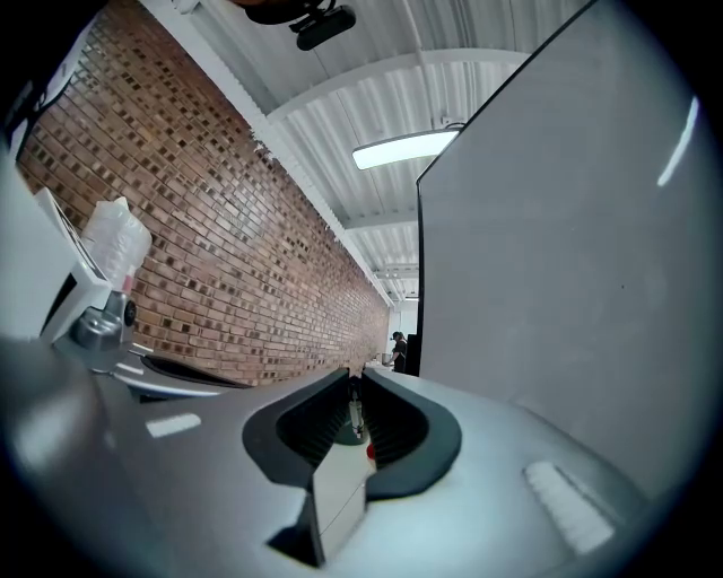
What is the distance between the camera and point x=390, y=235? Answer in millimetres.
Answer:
About 2801 millimetres.
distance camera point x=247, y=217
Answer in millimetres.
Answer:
About 1036 millimetres.
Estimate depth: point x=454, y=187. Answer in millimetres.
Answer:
About 383 millimetres.
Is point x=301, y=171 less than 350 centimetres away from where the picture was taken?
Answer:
Yep.
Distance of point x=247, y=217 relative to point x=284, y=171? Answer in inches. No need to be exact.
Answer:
About 25 inches.
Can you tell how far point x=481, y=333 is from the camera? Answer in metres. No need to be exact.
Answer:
About 0.25 metres.
